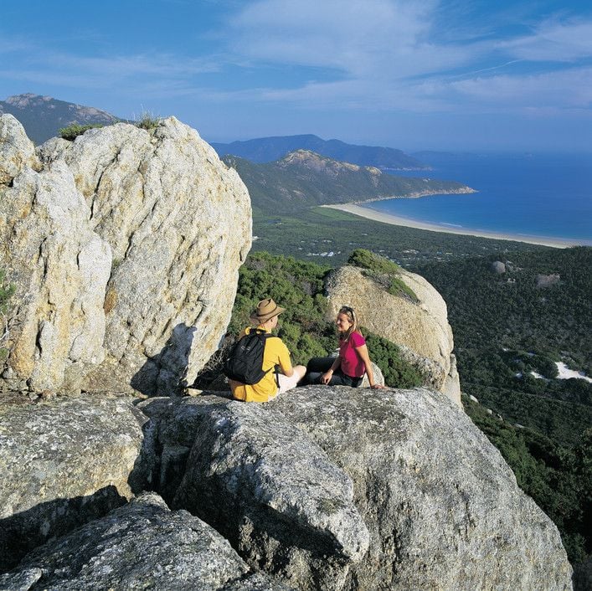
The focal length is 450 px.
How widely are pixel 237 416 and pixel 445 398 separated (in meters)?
6.00

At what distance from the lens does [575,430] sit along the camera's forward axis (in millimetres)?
42031

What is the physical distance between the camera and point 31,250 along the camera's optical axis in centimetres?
965

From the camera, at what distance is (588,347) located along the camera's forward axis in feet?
217

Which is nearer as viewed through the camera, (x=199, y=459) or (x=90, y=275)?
(x=199, y=459)

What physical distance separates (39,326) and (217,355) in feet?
20.0

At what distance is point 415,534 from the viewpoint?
7.58 meters

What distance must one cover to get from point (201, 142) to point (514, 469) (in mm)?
17787

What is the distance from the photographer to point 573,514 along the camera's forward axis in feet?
57.1

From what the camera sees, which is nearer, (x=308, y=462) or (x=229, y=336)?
(x=308, y=462)

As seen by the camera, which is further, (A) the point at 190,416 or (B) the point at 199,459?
(A) the point at 190,416

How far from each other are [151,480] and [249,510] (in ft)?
8.03

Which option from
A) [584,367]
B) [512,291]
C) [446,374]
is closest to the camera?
[446,374]

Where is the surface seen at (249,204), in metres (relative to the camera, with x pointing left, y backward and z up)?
(1.72, -16.97, 3.40)

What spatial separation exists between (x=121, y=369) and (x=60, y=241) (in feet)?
12.6

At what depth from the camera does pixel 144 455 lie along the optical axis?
810 centimetres

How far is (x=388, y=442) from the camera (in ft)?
28.1

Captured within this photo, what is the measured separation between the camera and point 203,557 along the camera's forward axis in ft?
17.9

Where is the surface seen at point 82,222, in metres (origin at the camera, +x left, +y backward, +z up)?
(5.16, -10.95, 1.77)

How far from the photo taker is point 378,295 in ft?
91.5

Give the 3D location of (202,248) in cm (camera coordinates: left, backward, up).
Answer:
(283, -1366, 143)

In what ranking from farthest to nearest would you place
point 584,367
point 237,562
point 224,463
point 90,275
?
point 584,367 > point 90,275 > point 224,463 > point 237,562

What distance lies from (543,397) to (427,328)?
111 ft
